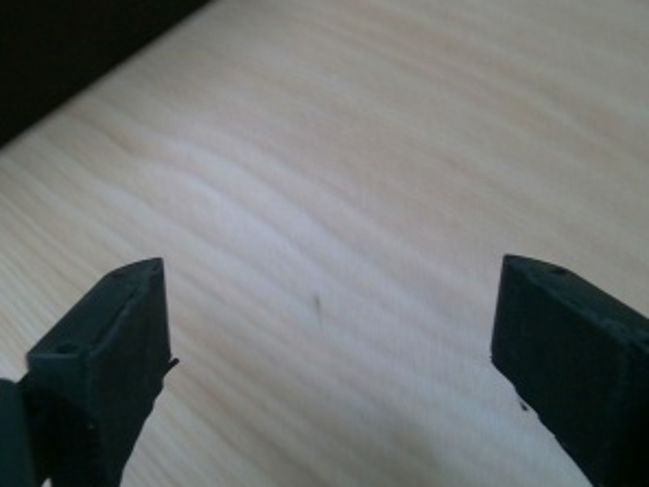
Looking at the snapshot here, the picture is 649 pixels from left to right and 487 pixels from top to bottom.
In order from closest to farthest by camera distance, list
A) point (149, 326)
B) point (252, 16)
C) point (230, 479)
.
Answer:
point (149, 326), point (230, 479), point (252, 16)

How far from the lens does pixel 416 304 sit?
14.9cm

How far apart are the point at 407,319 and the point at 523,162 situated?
0.268 feet

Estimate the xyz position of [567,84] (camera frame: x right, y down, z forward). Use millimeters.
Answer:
(103, -68, 210)

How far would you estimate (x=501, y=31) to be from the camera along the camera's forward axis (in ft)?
0.752

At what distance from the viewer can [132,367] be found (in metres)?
0.075

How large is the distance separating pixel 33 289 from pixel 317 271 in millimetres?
92

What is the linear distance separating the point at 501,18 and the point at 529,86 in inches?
1.95

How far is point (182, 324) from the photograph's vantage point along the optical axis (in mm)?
142

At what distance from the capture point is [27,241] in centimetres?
15.5

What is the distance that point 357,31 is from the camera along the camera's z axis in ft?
0.742

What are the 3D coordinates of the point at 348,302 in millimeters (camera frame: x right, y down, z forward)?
(7, 18, 148)

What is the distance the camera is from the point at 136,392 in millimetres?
76

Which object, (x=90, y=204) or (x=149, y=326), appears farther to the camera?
(x=90, y=204)

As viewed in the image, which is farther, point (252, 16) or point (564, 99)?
point (252, 16)

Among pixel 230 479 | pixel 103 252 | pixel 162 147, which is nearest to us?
pixel 230 479

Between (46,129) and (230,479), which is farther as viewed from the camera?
(46,129)

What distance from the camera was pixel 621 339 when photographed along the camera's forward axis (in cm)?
6.8

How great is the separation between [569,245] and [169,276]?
0.435 ft

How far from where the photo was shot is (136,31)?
20.4 cm

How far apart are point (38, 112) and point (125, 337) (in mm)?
154

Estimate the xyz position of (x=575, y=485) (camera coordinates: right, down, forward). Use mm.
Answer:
(64, 62, 124)
